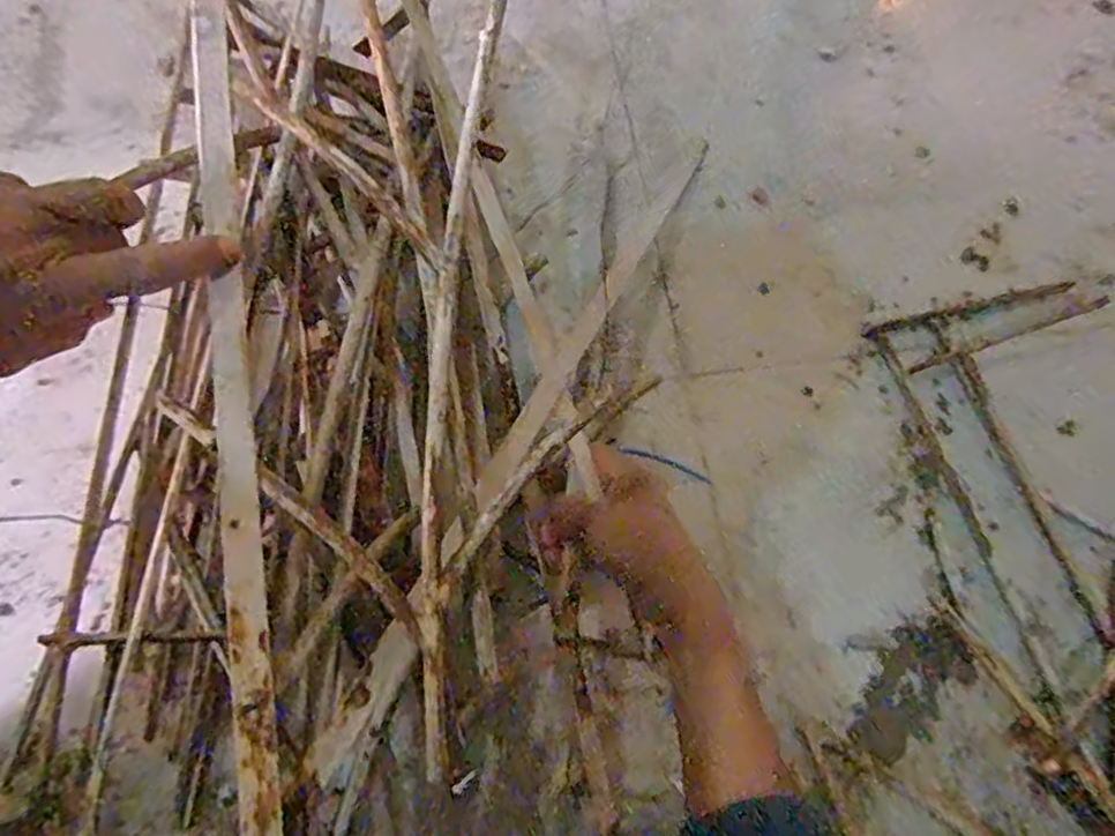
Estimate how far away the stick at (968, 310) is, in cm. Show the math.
Endpoints: (862, 335), (1075, 283)
Physical size: about 19.4 cm
Size in pixels = sqrt((1075 - 862)^2 + (335 - 283)^2) = 219 px
Focal length: about 700 px
Depth = focal length * physical size / size in pixels = 700 * 19.4 / 219 = 62.0 cm
